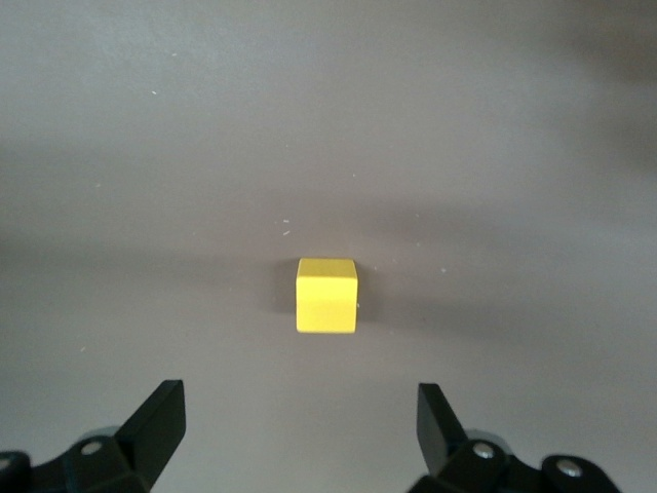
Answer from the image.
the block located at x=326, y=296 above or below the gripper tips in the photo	above
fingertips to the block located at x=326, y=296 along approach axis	6.3 inches
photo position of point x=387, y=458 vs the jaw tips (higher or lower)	lower
